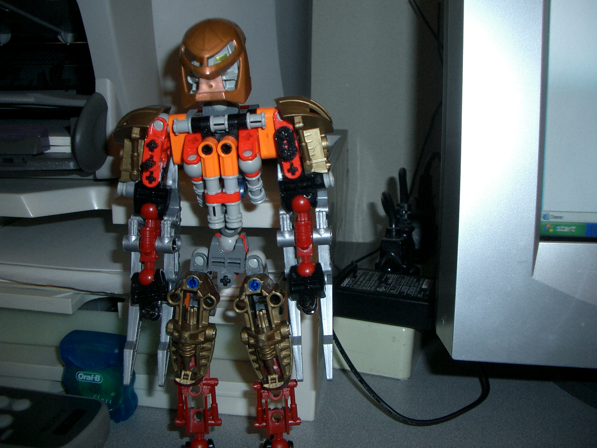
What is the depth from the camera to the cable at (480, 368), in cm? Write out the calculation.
Edge pixels: (341, 272), (487, 397)
Real span across the line of sight: about 14.5 cm
Span in the image = sqrt((487 - 341)^2 + (397 - 272)^2) = 192 px
Focal length: about 600 px
Depth = focal length * real span / span in the image = 600 * 14.5 / 192 = 45.3 cm
